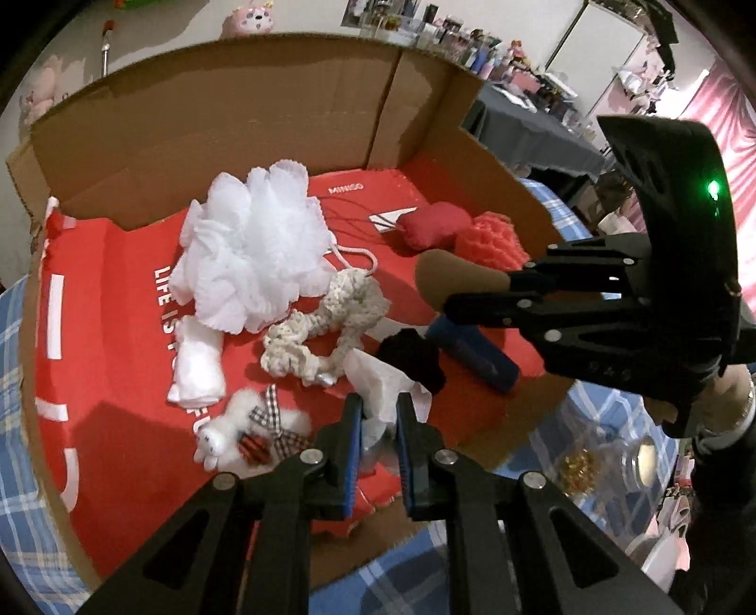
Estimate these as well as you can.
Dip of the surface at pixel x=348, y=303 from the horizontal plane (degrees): 25
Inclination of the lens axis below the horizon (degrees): 56
